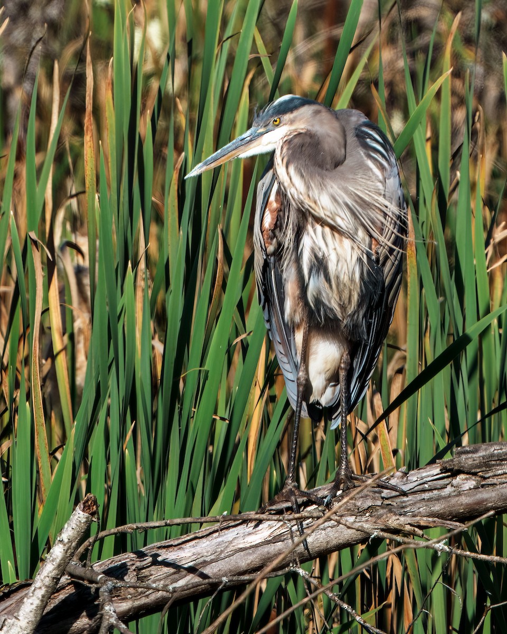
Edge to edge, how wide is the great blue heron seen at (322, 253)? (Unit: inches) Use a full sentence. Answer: The breadth of the great blue heron seen at (322, 253) is about 10.0 inches.
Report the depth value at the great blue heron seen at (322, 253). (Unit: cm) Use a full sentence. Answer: Along the camera's viewing axis, the great blue heron seen at (322, 253) is 180.2 centimetres out.
